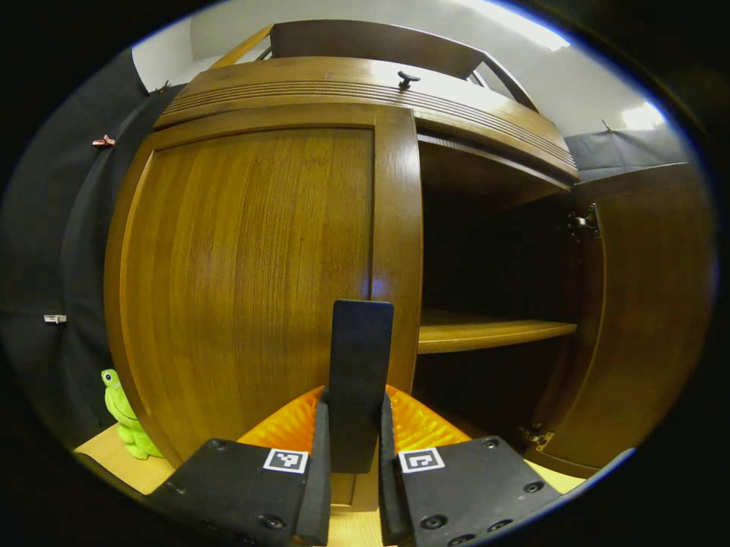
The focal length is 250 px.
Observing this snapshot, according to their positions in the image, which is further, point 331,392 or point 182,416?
point 182,416

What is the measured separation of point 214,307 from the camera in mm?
149

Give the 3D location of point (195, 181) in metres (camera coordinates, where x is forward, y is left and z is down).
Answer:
(0.150, 0.138, -0.088)

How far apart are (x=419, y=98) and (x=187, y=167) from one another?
0.25 meters

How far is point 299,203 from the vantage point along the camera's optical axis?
0.524 feet

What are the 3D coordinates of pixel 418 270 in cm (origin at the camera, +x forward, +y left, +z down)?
(16.5, -3.7, -0.3)

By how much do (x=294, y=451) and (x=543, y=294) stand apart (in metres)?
0.40

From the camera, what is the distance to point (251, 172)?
15.6 cm

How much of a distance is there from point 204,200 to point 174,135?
0.361 ft

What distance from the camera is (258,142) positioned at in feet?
0.52

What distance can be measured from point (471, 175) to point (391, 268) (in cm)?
23.2

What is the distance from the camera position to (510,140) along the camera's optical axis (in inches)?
8.50

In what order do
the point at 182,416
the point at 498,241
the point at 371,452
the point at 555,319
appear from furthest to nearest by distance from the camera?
1. the point at 498,241
2. the point at 555,319
3. the point at 182,416
4. the point at 371,452

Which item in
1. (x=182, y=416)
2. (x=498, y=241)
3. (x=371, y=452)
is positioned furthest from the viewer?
(x=498, y=241)

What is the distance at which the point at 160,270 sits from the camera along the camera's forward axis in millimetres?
143

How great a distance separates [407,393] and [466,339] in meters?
0.08

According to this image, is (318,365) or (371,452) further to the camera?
(318,365)

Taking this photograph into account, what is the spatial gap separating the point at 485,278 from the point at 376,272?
41.7 centimetres

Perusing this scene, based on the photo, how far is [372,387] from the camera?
0.11m

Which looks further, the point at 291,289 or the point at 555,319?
the point at 555,319

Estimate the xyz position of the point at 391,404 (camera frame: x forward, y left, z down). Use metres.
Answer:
(0.106, -0.014, 0.075)

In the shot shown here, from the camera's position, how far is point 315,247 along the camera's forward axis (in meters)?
0.16

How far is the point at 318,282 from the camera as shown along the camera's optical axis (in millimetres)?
159
